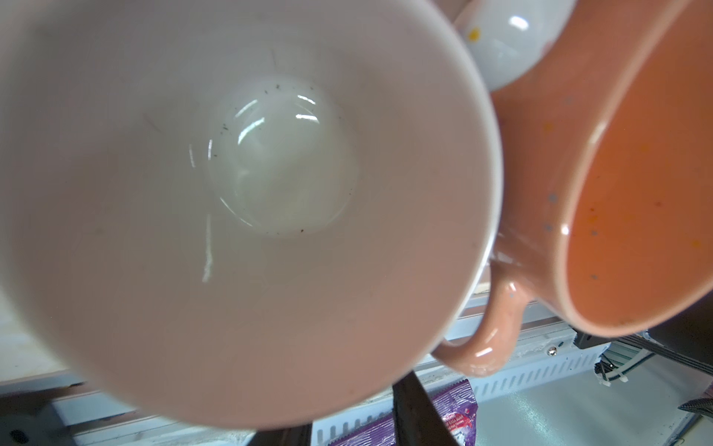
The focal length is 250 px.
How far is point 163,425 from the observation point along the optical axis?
164mm

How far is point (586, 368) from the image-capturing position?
282mm

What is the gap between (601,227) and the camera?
10.0cm

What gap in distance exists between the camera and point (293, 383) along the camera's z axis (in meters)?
0.070

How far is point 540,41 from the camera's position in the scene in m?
0.049

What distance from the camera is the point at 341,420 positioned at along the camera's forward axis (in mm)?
207

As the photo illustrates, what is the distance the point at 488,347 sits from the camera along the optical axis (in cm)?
7.4

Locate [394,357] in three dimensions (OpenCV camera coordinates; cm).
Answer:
(1.3, 3.8, 7.3)

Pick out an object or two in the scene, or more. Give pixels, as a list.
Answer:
- lavender-grey cup [251,193]

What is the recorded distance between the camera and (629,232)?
94 millimetres

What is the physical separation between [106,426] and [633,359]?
0.506 metres

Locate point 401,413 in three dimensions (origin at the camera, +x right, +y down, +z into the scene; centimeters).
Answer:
(1.4, 5.0, 6.9)

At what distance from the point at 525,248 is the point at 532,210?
1.0 centimetres

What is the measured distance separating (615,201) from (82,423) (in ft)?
0.985

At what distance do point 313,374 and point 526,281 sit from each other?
0.210 feet

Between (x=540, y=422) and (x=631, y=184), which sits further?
(x=540, y=422)

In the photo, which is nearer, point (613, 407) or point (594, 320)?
point (594, 320)

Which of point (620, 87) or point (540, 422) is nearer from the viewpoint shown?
point (620, 87)
